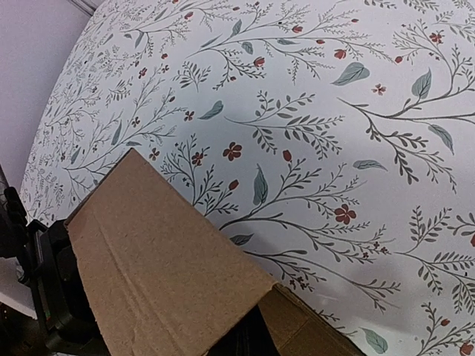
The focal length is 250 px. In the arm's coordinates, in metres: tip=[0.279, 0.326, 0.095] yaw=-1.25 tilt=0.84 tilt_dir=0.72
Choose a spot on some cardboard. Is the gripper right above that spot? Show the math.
Cardboard: pixel (168, 285)
Spot straight below the gripper: (241, 306)
Offset right in the image ≈ -0.016 m
Offset up in the image ≈ 0.010 m
Image right, in the arm's axes = (cos(yaw), sin(yaw)) = (cos(-1.25), sin(-1.25)) = (0.315, -0.949)
Image up, in the arm's axes = (-sin(yaw), cos(yaw)) = (0.949, 0.315)
Move = offset right * image right + offset up * image up = -0.016 * (0.315, -0.949) + 0.010 * (0.949, 0.315) = (0.004, 0.018) m
Goal = tip + move = (0.279, 0.326) + (0.004, 0.018) = (0.283, 0.344) m
Length of the move = sqrt(0.004^2 + 0.018^2) = 0.018 m
Lined up (within 0.02 m)? 0.018 < 0.02, so yes
